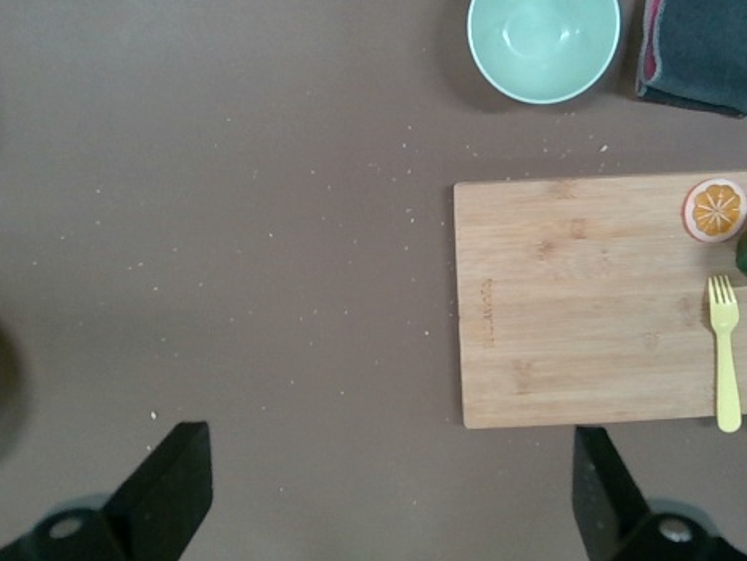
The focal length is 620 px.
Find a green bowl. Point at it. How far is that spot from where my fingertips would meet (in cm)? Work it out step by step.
Where the fingertips would meet: at (398, 440), depth: about 16.4 cm
Green bowl: at (542, 21), depth: about 51.6 cm
Forward = object depth - fingertip depth = 51.6 - 16.4 = 35.2 cm
Right of the fingertips: about 9.8 cm
Down from the fingertips: about -22.3 cm
Distance = sqrt(forward^2 + right^2 + down^2) = sqrt(35.2^2 + 9.8^2 + (-22.3)^2) = 42.8 cm
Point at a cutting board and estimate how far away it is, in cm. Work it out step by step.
Pixel: (582, 273)
Edges: (636, 176), (646, 420)
Apparent size = sqrt((646 - 636)^2 + (420 - 176)^2) = 244 px
Physical size: about 23.8 cm
Depth = focal length * physical size / apparent size = 620 * 23.8 / 244 = 60.5 cm
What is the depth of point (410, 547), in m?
0.636
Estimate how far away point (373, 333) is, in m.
0.590
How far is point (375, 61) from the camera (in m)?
0.541
